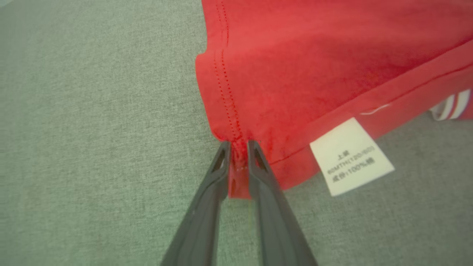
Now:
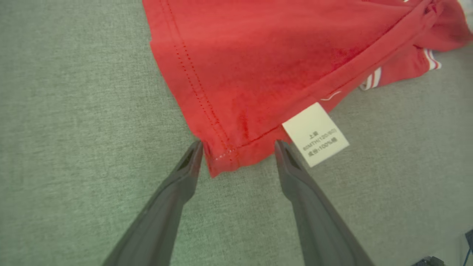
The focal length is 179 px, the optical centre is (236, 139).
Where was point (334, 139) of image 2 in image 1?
moved
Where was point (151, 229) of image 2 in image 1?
on the gripper
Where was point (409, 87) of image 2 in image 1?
out of view
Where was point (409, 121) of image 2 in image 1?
out of view
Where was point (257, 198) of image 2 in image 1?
[376, 234]
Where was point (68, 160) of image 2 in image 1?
[183, 188]
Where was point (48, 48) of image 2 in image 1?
[156, 81]
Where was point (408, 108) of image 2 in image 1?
out of view
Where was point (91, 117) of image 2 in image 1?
[202, 146]
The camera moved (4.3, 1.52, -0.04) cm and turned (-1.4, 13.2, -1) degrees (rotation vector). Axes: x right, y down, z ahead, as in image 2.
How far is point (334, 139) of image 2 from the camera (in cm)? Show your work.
In image 1: it moved, so can't triangulate
Depth by eye ~ 10.7 cm
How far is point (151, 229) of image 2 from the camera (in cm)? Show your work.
In image 1: it moves with the camera, so can't triangulate
Depth by eye ~ 6.0 cm
